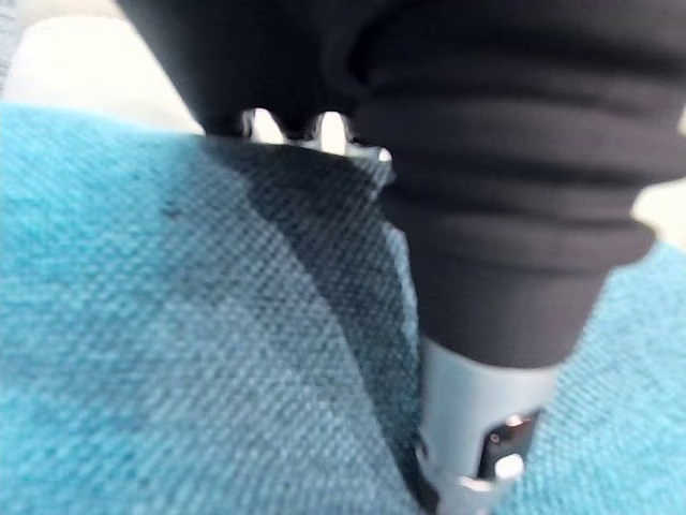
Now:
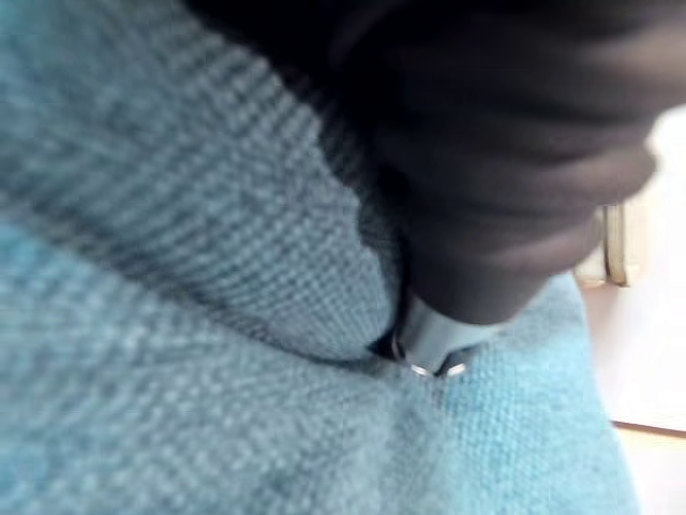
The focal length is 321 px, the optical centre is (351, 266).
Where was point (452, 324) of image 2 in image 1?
moved
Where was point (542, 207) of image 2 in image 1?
moved
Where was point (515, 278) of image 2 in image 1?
on the gripper
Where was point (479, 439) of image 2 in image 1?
out of view
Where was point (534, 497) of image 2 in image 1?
out of view
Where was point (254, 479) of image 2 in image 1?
out of view
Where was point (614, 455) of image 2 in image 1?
out of view
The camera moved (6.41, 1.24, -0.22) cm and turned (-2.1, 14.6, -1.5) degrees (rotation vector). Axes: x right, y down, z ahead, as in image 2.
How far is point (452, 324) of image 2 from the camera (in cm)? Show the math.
Match in image 1: it moved, so can't triangulate
Depth by eye ≈ 7.6 cm
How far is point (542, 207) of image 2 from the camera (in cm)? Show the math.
Match in image 1: it moved, so can't triangulate
Depth by eye ≈ 6.5 cm
